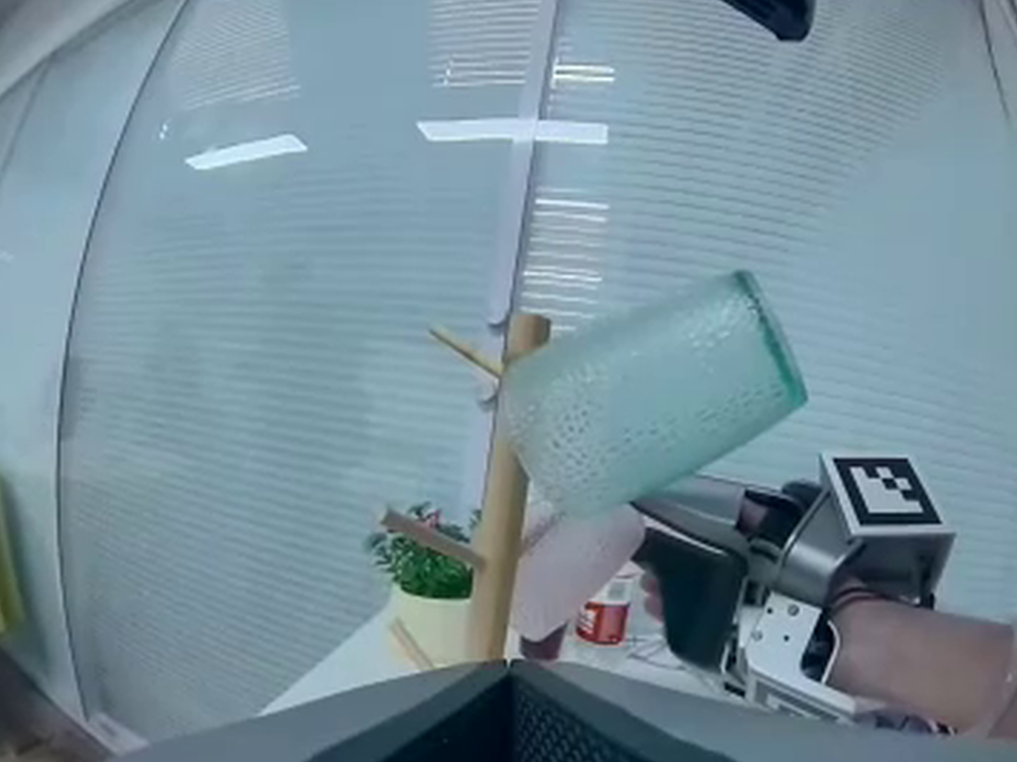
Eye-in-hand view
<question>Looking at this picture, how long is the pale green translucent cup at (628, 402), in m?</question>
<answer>0.10 meters</answer>
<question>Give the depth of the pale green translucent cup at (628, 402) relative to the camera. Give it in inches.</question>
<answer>6 inches</answer>
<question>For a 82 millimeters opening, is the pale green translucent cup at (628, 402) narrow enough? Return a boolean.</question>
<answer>True</answer>
